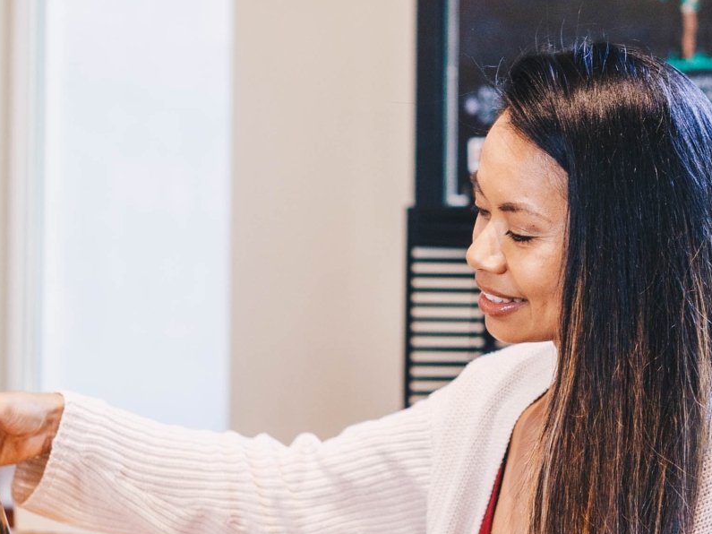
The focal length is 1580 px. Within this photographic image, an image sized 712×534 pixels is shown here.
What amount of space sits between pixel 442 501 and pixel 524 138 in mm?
417

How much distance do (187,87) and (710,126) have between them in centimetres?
214

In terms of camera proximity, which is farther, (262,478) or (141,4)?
(141,4)

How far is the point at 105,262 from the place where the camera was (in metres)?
3.57

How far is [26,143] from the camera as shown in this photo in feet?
11.8

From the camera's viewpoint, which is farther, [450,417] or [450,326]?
[450,326]

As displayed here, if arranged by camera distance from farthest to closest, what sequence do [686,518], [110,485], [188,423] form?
[188,423] → [110,485] → [686,518]

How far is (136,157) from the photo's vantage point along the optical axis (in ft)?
11.7

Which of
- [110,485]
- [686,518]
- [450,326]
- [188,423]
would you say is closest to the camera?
[686,518]

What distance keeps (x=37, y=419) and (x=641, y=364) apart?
629 millimetres

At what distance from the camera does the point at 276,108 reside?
3020 millimetres

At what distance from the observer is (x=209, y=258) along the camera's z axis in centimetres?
349

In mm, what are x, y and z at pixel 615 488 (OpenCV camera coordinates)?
(237, 202, 1432)

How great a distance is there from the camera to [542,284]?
1.49 metres

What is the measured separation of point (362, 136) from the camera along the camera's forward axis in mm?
2919

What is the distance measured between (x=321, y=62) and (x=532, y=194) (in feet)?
5.02

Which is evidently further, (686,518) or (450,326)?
(450,326)

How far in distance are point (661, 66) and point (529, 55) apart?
0.14 meters

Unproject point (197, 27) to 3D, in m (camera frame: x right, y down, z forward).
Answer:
(-0.35, -0.53, 3.48)

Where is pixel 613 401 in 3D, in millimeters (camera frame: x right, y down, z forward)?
(238, 124, 1446)

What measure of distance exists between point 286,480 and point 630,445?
1.55ft

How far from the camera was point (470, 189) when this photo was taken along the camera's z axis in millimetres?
2694

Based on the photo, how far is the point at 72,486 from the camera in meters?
1.67
